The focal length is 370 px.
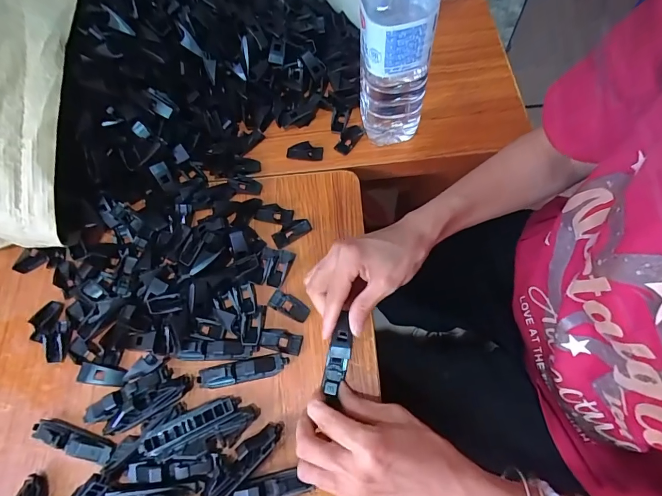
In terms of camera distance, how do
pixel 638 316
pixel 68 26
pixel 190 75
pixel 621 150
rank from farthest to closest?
pixel 190 75 → pixel 68 26 → pixel 621 150 → pixel 638 316

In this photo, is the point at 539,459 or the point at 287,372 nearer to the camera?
the point at 287,372

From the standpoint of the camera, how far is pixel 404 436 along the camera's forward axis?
0.878ft

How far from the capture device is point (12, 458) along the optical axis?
328mm

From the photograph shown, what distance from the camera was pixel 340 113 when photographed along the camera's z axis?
1.467ft

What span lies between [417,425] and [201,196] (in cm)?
30.6

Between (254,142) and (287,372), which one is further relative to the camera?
(254,142)

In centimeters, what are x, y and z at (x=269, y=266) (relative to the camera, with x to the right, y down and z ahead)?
(-6.2, 1.8, 37.3)

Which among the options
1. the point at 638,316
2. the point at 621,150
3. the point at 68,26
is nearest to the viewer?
the point at 638,316

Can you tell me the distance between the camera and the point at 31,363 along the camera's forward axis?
0.358m

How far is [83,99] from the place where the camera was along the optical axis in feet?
1.254

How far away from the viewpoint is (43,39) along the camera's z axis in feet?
1.156

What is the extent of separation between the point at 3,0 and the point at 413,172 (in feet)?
1.475

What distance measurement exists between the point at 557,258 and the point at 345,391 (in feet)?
0.764

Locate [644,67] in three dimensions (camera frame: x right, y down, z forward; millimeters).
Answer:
(201, -116, 241)

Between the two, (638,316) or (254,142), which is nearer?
(638,316)

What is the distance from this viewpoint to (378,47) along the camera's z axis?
0.313m

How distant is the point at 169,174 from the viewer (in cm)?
41.2

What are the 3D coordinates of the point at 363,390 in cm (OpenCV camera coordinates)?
(2.8, 12.8, 33.5)

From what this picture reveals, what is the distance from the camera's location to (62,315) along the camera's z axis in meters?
0.375

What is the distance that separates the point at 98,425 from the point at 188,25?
432 millimetres

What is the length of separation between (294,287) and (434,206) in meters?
0.157

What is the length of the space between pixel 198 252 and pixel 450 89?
0.353 metres
